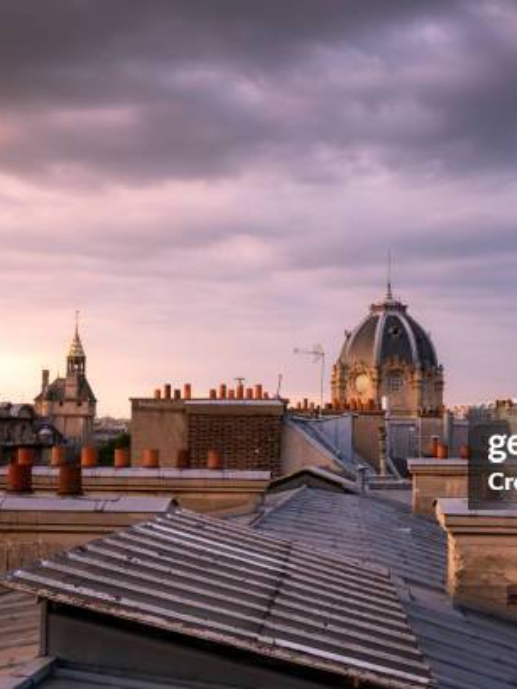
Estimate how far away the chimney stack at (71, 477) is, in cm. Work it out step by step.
Opposite edges: (69, 462), (69, 495)
True size ~ 34.7 cm
Size in pixels = 495 - 462 = 33 px
Focal length ~ 1180 px
Depth = focal length * true size / size in pixels = 1180 * 34.7 / 33 = 1240.8 cm
